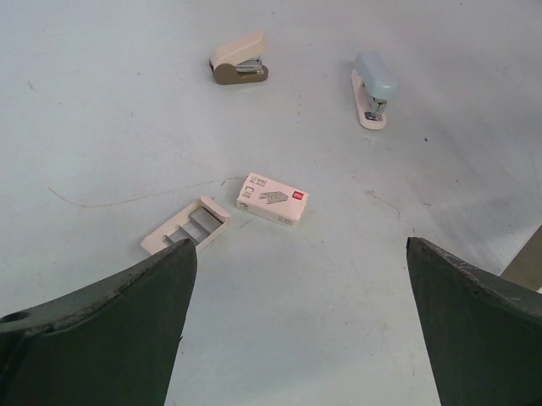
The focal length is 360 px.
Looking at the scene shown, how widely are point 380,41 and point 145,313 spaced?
0.532m

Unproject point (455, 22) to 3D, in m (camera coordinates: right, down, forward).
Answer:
(0.313, -0.308, 0.589)

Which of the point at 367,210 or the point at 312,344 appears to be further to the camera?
the point at 367,210

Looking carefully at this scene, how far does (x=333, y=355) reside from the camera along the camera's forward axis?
24.7 centimetres

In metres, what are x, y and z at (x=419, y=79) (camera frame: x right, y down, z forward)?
(0.199, -0.165, 0.469)

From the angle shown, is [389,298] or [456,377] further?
[389,298]

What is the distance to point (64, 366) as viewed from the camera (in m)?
0.072

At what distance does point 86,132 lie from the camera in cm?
35.6

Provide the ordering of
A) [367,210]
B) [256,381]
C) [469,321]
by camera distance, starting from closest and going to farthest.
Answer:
[469,321] → [256,381] → [367,210]

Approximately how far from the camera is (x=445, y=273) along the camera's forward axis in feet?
0.345

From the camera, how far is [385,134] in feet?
1.291

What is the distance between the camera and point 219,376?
0.771 ft

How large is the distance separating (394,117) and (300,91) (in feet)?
0.375

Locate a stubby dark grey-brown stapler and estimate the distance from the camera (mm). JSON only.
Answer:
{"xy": [238, 63], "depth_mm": 409}

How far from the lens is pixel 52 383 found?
0.069m

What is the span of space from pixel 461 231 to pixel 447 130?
146mm

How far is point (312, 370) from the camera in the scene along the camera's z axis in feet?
0.790

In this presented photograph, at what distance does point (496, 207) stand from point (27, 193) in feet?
1.381
